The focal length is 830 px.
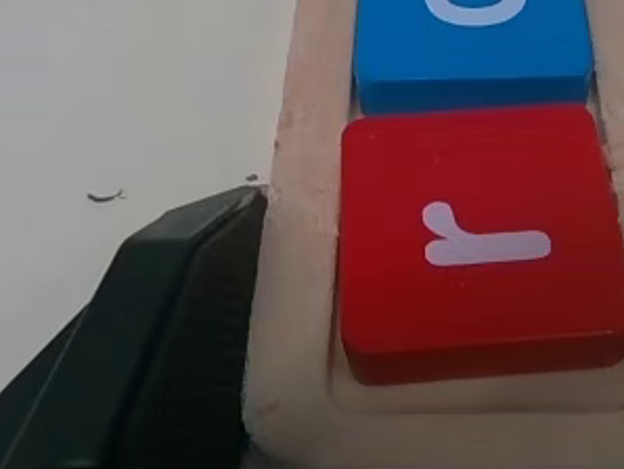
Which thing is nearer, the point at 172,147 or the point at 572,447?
the point at 572,447

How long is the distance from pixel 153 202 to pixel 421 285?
4.8 centimetres

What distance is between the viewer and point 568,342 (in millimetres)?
83

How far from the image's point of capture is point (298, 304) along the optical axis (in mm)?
96

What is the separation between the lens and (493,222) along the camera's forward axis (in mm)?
91

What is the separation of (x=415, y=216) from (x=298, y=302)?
16mm

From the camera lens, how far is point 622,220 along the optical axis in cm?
9.6

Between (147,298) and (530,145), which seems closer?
(147,298)

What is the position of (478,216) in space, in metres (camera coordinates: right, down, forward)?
(0.019, -0.002, 0.092)

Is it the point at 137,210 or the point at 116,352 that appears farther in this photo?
the point at 137,210

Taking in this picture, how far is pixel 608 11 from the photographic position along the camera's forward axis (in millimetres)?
115

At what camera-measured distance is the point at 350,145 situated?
102 mm

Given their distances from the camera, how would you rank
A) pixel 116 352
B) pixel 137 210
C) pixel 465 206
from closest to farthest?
pixel 116 352 < pixel 465 206 < pixel 137 210

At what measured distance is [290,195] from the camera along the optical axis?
105 millimetres

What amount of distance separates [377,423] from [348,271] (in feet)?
0.053

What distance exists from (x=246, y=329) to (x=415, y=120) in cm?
3.2

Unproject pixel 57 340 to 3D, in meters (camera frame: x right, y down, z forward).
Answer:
(-0.021, 0.009, 0.075)

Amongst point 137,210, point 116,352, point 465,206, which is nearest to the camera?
point 116,352

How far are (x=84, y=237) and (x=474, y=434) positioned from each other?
62 millimetres

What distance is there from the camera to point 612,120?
0.349 feet

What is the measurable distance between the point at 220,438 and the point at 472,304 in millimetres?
28

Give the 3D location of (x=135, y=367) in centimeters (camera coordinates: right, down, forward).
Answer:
(-1.4, 1.0, 7.0)

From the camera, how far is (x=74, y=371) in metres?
0.071
